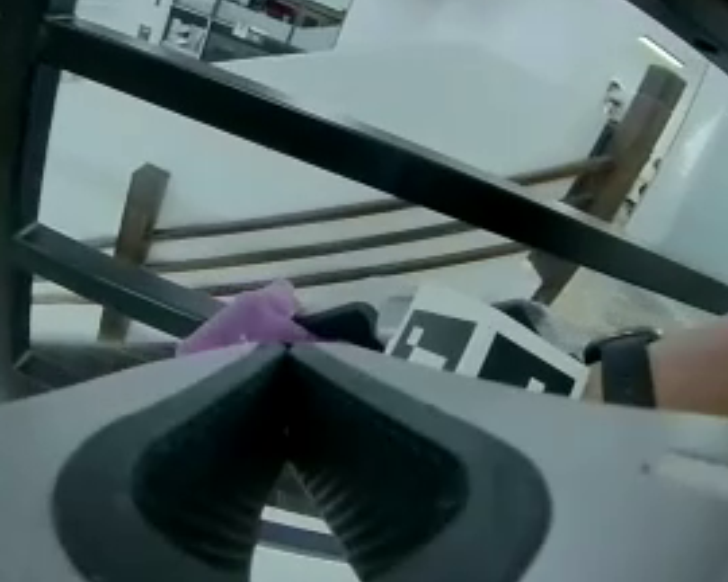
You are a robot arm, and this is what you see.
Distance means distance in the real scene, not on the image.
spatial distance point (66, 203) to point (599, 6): 3.5 m.
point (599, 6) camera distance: 2.2 m.
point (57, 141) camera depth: 1.6 m.
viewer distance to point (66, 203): 1.7 m.
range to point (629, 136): 1.6 m.
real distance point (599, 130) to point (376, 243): 1.2 m.
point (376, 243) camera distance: 1.9 m.
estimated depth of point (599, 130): 1.7 m.
